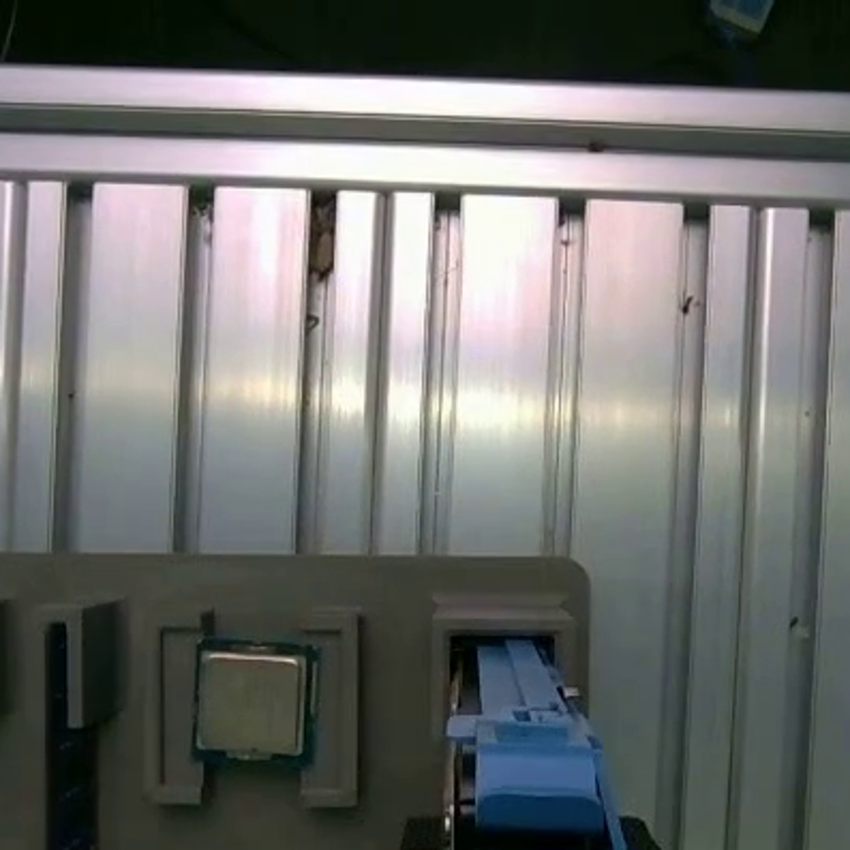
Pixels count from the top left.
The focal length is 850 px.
Query: What gripper opening do I need for the small square silver processor chip @ x=249, y=690? Write numbers in words.
Result: Thirty-two millimetres.
